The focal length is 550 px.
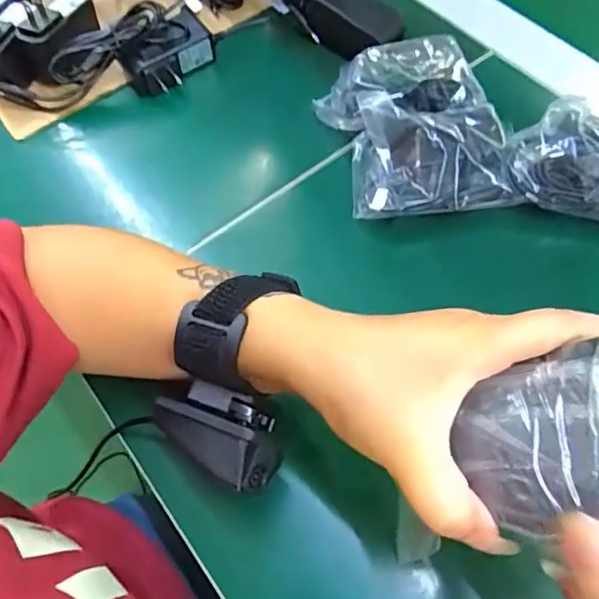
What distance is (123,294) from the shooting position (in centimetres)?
28.0

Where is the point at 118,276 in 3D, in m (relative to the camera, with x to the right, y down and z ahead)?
(-0.092, -0.011, 0.280)

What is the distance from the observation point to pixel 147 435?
326mm

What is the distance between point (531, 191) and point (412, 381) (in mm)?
206

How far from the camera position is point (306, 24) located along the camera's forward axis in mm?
460

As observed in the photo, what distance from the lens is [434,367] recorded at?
21.1cm

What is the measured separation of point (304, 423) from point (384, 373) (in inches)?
4.82

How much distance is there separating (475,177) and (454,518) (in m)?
0.233

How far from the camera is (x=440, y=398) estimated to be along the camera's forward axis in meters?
0.206

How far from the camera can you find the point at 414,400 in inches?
8.15

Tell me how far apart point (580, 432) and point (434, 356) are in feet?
0.181

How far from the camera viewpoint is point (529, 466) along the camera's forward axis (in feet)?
0.621

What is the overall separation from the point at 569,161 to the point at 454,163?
0.230 ft

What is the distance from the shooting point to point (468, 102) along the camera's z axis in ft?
1.266

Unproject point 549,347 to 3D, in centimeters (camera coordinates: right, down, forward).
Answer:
(9.3, 1.8, 20.6)

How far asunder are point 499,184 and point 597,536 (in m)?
0.242

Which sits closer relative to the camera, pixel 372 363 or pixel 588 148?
pixel 372 363

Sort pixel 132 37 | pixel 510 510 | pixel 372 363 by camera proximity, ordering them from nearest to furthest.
pixel 510 510 → pixel 372 363 → pixel 132 37

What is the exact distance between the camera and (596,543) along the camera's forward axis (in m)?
0.163

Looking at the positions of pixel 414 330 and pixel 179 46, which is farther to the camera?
pixel 179 46

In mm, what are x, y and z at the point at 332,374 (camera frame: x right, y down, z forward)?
(13, 29, 217)

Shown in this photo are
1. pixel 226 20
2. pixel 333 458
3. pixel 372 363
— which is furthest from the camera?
pixel 226 20

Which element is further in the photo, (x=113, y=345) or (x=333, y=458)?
(x=333, y=458)
